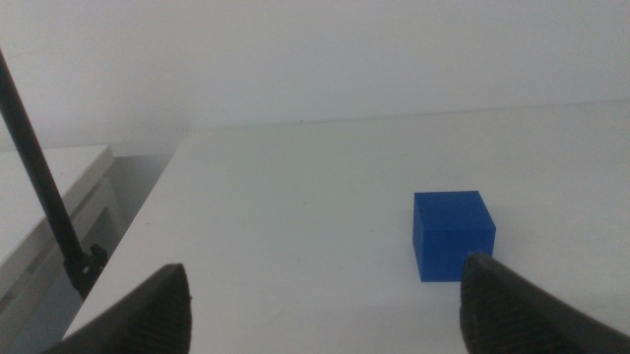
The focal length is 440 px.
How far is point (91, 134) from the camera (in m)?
0.653
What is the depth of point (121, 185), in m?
0.696
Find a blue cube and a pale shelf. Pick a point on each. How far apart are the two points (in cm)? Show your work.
Blue cube: at (453, 234), depth: about 30.9 cm
Pale shelf: at (83, 164), depth: about 56.7 cm
Gap across the image: about 39.6 cm
Depth gap = 56.7 - 30.9 = 25.8 cm
Straight-line distance = sqrt(gap across the image^2 + depth gap^2) = sqrt(39.6^2 + 25.8^2) = 47.3 cm
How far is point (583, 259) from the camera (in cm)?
34.5
